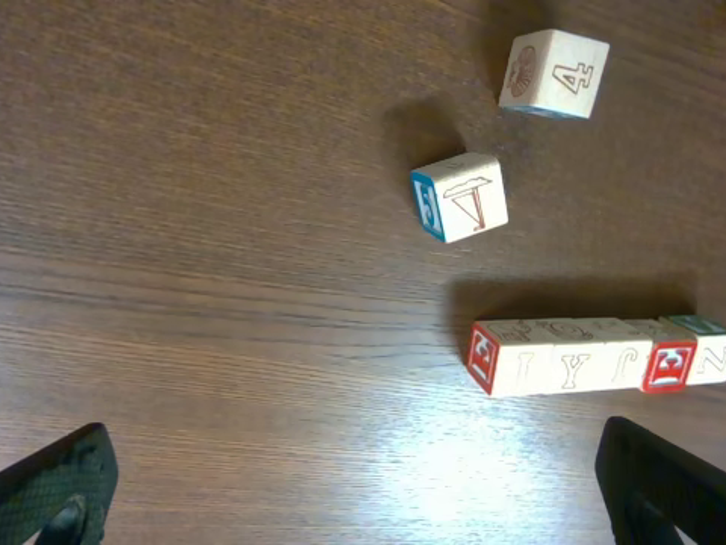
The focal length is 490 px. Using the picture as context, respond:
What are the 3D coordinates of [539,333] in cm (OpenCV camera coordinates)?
(9.1, 3.2, 25.3)

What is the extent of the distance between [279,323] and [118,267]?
2.99 inches

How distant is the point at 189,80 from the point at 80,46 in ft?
0.13

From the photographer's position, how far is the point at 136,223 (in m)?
0.21

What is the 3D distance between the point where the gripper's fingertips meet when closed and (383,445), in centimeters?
19.3

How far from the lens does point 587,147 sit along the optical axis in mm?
249

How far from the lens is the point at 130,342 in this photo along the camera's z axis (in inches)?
8.84

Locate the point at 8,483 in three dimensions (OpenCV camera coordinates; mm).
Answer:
(-51, 30, 69)

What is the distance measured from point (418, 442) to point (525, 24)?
0.731 ft

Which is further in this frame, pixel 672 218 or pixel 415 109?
pixel 672 218

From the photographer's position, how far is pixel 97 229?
0.21 m

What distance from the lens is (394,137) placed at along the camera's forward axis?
0.23m

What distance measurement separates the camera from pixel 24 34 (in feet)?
0.59

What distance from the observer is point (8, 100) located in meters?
0.18

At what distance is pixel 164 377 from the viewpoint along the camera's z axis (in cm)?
23.4

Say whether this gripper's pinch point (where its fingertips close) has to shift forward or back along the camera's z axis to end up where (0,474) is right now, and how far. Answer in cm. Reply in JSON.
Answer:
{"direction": "back", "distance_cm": 2.4}

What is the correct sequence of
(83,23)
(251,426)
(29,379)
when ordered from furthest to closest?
(251,426), (29,379), (83,23)

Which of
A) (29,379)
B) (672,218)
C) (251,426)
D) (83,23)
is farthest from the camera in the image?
(672,218)

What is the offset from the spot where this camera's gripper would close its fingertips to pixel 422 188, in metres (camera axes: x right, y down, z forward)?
(0.028, -0.072, 0.126)

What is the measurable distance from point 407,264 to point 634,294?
0.469 feet

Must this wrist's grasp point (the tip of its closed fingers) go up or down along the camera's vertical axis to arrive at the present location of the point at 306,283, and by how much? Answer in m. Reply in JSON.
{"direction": "up", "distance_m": 0.028}

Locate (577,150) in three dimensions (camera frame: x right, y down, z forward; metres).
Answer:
(0.108, -0.062, 0.248)

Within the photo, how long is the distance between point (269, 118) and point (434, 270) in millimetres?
108

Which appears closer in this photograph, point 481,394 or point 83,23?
point 83,23

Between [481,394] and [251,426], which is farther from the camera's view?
[481,394]

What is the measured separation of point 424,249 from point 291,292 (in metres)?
0.07

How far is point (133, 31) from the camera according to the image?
18.8 cm
